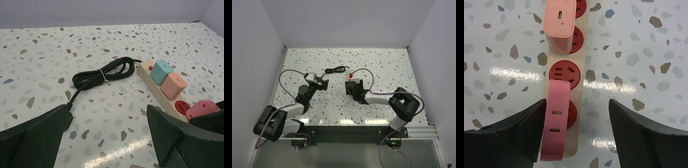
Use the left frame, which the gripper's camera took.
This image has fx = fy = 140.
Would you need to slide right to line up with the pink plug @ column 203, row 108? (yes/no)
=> Yes
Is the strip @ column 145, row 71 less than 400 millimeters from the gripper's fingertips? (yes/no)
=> Yes
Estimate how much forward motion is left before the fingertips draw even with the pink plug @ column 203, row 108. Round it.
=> 2 inches
